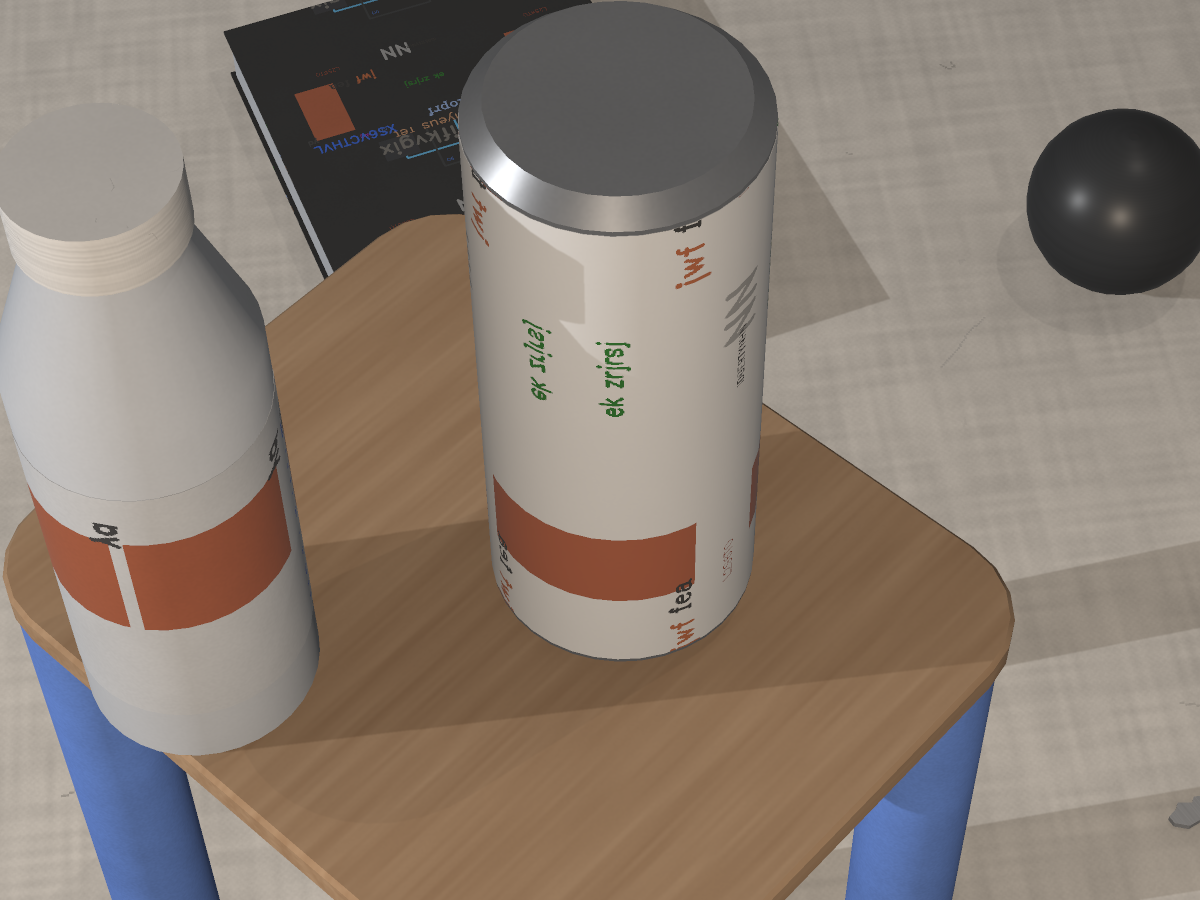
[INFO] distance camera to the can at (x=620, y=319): 44.3 cm.
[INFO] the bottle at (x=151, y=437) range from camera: 44.1 cm.
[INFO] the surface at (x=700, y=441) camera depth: 47.7 cm.
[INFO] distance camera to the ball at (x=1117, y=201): 80.9 cm.
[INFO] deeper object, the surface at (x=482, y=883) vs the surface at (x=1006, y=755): The surface at (x=1006, y=755).
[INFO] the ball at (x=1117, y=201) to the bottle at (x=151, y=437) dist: 44.0 cm.
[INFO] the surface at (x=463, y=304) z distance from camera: 58.8 cm.
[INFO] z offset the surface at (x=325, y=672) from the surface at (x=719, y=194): 10.1 cm.
